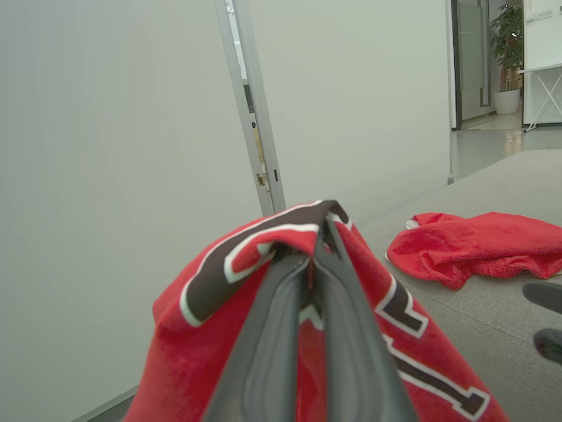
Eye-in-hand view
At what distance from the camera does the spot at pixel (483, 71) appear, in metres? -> I'd estimate 3.923 m.
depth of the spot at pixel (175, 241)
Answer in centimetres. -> That's 72.7 cm.
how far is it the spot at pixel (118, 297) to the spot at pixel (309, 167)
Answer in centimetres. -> roughly 61.1 cm
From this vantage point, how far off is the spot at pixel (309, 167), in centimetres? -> The camera is 89.6 cm from the spot at pixel (309, 167).
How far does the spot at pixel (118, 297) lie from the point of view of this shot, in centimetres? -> About 68.1 cm.
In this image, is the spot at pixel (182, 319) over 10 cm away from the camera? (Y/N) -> N
